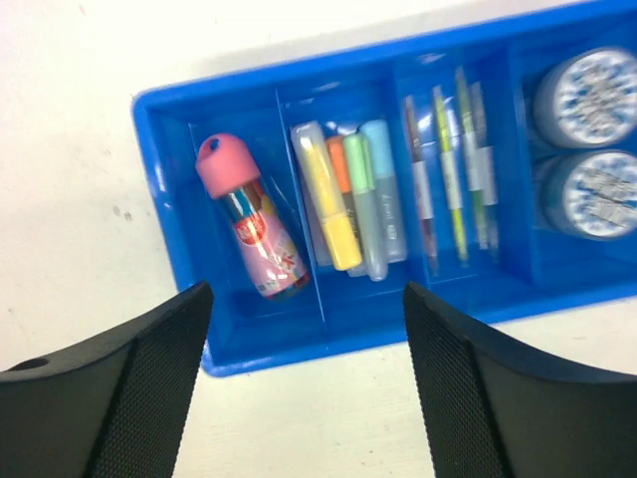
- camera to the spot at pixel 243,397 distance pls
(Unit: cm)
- Approx. 37.9 cm.
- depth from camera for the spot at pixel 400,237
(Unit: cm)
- Approx. 33.3 cm.
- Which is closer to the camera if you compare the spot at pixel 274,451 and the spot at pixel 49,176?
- The spot at pixel 49,176.
